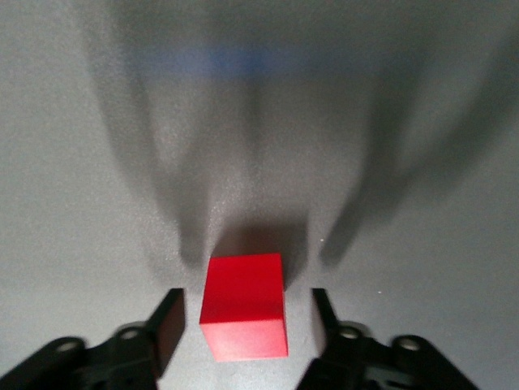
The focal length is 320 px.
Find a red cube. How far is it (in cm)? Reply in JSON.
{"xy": [242, 317], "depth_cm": 12.5}
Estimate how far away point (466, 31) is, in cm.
9.1
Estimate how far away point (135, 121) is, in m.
0.108
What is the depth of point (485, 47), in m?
0.093
